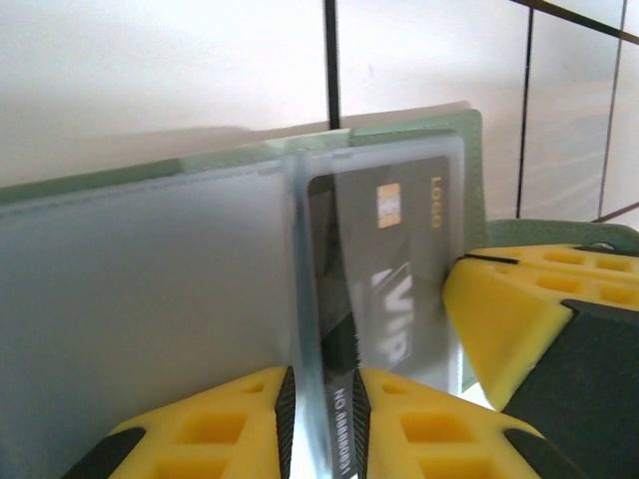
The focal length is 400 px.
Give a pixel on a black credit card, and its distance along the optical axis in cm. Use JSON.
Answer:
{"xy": [390, 249], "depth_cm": 10.8}

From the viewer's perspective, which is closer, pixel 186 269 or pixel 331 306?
pixel 186 269

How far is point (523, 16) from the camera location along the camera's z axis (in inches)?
5.68

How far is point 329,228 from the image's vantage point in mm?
93

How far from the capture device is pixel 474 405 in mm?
72

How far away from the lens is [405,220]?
11.0 centimetres

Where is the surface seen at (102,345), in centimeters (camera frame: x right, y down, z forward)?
(-3.8, 1.8, 6.9)

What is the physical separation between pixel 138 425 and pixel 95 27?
0.067 m

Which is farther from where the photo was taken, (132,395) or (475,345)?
(475,345)

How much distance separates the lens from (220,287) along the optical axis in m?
0.080

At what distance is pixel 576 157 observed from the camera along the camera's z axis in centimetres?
19.4

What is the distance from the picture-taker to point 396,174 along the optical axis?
105 mm

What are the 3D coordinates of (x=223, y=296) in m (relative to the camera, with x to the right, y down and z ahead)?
(-0.019, 0.011, 0.081)

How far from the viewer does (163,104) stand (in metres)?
0.073

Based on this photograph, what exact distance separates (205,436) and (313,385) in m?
0.033

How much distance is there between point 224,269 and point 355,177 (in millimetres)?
39

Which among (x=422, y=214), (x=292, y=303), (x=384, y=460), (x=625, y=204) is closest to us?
(x=384, y=460)
